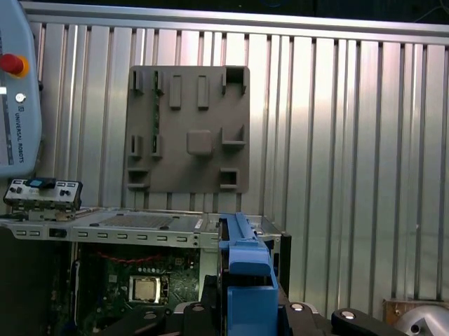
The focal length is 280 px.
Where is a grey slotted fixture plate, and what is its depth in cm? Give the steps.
Position in the image: (187, 115)
Edge pixels: (187, 192), (188, 66)
Size in pixels = √((188 - 187)² + (192 - 66)²) = 126 px
Physical size ≈ 21.4 cm
Distance = focal length × physical size / size in pixels = 280 × 21.4 / 126 = 47.6 cm
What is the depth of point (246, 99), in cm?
47.6
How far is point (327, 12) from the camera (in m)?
1.33
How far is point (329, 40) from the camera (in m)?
0.49
